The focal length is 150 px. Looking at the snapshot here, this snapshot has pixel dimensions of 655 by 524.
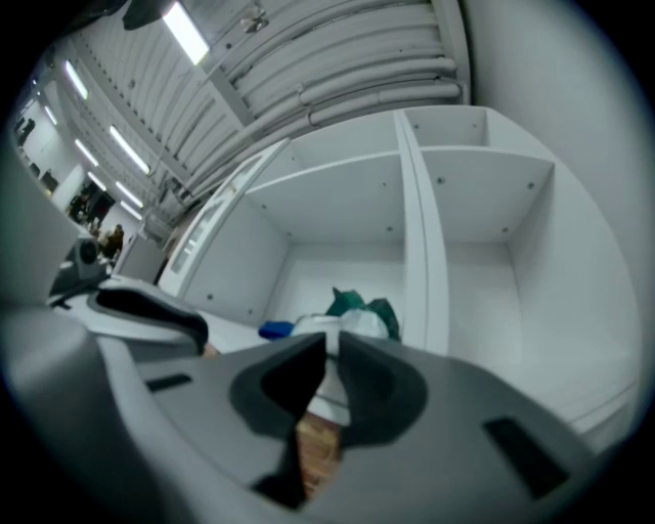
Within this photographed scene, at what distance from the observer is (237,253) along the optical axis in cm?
36.6

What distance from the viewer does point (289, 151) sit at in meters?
0.51

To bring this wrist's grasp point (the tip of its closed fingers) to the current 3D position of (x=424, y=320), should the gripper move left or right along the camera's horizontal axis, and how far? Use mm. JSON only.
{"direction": "right", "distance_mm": 74}

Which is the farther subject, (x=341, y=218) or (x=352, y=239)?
(x=352, y=239)

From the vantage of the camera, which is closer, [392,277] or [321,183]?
[321,183]

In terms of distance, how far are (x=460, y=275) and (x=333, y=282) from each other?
311mm

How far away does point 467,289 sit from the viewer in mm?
271

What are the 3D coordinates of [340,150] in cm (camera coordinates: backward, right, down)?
(-49.5, 3.6, -39.2)

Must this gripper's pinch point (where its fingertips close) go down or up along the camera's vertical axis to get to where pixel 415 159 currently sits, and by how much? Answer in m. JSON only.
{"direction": "up", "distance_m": 0.194}

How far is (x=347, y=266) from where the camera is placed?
1.360 feet

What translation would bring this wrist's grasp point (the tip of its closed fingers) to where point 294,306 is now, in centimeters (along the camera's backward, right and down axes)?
(-31.2, -9.5, 8.1)

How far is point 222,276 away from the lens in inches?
12.92

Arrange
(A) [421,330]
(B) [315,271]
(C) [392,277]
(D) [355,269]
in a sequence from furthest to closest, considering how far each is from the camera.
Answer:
1. (B) [315,271]
2. (D) [355,269]
3. (C) [392,277]
4. (A) [421,330]

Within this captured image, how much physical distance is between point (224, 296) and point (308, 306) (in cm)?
21.6

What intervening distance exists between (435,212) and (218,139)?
8.318 feet

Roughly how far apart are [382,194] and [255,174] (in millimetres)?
364

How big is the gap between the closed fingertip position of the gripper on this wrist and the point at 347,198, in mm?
274

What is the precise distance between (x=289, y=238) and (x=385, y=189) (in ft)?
1.19

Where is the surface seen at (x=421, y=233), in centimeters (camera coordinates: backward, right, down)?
(-12.9, 8.3, -2.3)

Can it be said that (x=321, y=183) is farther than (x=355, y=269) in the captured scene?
No

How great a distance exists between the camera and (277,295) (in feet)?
1.51

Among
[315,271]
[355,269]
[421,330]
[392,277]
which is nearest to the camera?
[421,330]

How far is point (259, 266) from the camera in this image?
43.1 cm

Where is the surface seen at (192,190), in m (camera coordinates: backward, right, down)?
(-1.863, -2.189, -1.083)

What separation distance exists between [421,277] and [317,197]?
0.28 metres

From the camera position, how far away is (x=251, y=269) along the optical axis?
405 millimetres

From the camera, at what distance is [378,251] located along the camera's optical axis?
0.40 meters
